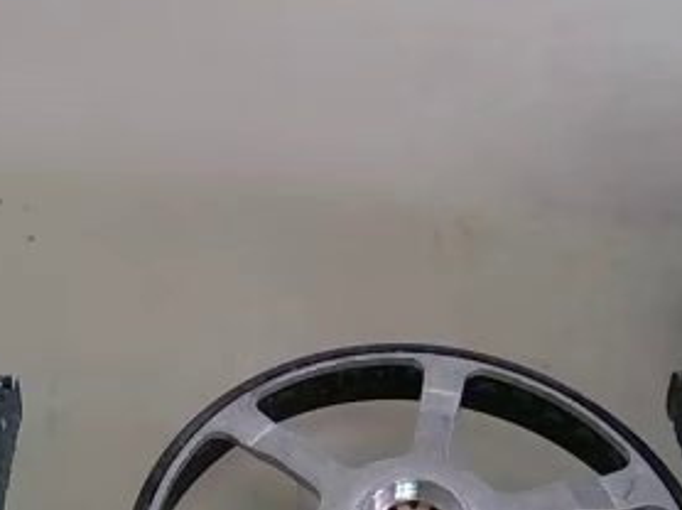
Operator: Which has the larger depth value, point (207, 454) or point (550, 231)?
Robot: Point (550, 231)
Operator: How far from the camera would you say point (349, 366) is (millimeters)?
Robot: ~163 mm
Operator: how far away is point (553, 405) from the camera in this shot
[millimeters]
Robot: ~161 mm
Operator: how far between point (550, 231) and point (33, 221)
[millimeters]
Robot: ~123 mm
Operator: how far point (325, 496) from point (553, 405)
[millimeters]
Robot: ~43 mm
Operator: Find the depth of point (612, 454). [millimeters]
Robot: ~156 mm
